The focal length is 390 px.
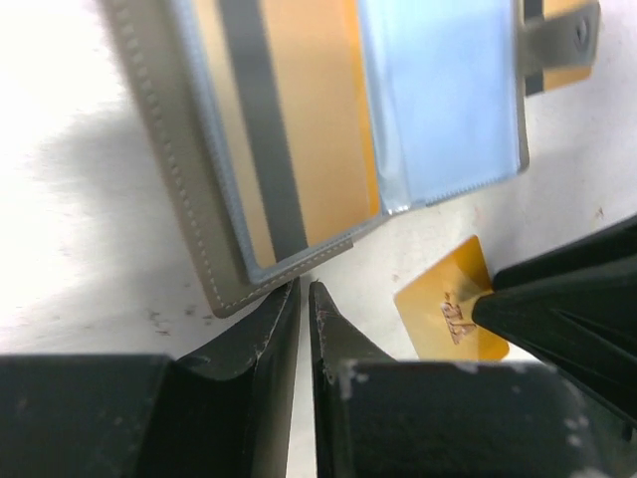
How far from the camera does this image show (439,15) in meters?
0.139

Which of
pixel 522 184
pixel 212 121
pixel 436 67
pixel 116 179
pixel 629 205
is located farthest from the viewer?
pixel 629 205

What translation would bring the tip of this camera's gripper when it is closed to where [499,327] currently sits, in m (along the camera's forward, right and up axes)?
(0.025, 0.087, -0.020)

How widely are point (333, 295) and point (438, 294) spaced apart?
58mm

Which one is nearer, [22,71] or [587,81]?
[22,71]

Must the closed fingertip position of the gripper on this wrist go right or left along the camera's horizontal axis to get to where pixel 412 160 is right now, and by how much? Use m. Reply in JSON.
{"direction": "right", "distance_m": 0.042}

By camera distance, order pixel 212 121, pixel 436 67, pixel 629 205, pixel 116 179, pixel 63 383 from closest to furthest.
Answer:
pixel 63 383
pixel 212 121
pixel 116 179
pixel 436 67
pixel 629 205

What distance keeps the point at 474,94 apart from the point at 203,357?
141mm

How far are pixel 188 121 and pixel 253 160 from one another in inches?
0.73

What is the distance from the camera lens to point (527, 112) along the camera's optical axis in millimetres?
183

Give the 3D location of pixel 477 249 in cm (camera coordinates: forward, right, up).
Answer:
(19.2, 7.9, -0.3)

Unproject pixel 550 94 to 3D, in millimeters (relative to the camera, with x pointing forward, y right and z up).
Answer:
(187, 113, 72)

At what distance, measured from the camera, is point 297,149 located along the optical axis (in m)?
0.111

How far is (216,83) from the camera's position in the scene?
3.66 inches

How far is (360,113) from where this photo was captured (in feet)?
0.415

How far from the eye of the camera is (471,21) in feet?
0.473

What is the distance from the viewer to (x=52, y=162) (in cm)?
10.9

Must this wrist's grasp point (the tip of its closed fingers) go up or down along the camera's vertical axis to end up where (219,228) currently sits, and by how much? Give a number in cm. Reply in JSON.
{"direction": "up", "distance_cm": 2.1}

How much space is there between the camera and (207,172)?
9.7 centimetres

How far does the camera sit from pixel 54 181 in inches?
4.33

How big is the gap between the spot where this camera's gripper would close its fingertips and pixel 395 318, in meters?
0.054

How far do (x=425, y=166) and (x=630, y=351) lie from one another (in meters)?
0.098

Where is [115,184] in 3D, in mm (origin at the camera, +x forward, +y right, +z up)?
(117, -60, 18)

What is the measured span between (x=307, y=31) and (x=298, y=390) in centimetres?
13.5

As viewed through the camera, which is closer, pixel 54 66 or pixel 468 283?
pixel 54 66

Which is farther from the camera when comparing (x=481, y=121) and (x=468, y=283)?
(x=468, y=283)

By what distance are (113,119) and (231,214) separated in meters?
0.047
